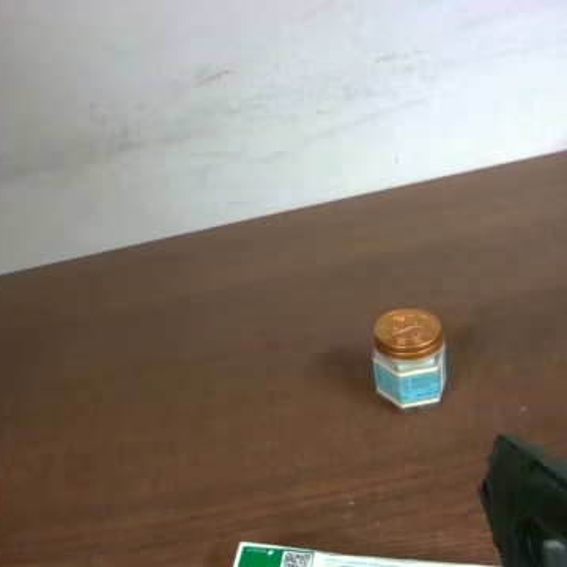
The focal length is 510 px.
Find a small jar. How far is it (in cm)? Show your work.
Pixel: (410, 370)
Edges: (409, 309), (409, 407)
Size in pixels = 407 − 309 = 98 px
True size ≈ 6.0 cm
Depth = focal length × true size / size in pixels = 510 × 6.0 / 98 = 31.2 cm
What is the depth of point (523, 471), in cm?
8.3
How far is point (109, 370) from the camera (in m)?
0.43
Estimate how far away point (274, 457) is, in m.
0.31
